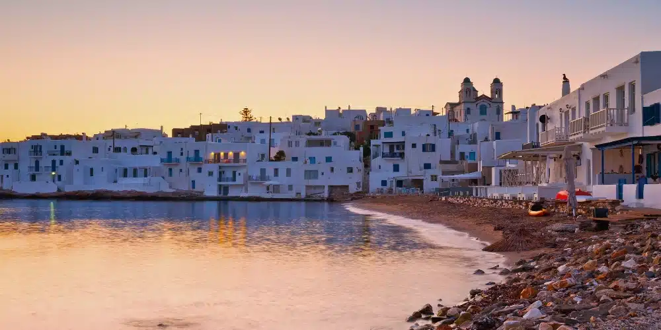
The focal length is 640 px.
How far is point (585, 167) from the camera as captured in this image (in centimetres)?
3412

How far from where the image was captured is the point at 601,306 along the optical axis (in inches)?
342

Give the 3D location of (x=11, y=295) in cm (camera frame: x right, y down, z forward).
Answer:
(-821, 336, 1641)

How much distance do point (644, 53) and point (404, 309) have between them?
20140mm

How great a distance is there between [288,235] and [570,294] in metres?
24.1

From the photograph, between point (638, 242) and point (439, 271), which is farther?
point (439, 271)

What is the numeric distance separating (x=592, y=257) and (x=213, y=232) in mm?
25725

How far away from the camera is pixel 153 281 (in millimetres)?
18422

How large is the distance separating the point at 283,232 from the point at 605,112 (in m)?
17.7

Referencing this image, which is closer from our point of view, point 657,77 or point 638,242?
point 638,242

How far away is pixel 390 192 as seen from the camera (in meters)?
79.1

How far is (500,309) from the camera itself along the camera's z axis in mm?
10602

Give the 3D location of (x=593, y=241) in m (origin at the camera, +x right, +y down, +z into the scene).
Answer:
(7.09, 2.08, 17.19)

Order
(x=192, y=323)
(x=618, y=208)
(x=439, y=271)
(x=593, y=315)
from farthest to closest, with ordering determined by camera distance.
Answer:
(x=618, y=208) > (x=439, y=271) > (x=192, y=323) > (x=593, y=315)

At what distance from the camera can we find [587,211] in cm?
2475

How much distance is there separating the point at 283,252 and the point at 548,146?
59.2 feet

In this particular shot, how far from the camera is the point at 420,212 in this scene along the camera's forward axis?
50156mm

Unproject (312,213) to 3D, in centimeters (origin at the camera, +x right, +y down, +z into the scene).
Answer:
(-158, 440, 5766)

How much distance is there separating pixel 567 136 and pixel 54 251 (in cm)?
2764

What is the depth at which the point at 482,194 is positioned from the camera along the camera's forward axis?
4891cm

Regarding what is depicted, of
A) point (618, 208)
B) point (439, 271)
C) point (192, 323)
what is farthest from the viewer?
point (618, 208)

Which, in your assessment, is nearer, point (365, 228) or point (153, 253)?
point (153, 253)

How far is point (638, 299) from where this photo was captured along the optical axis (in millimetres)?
8781
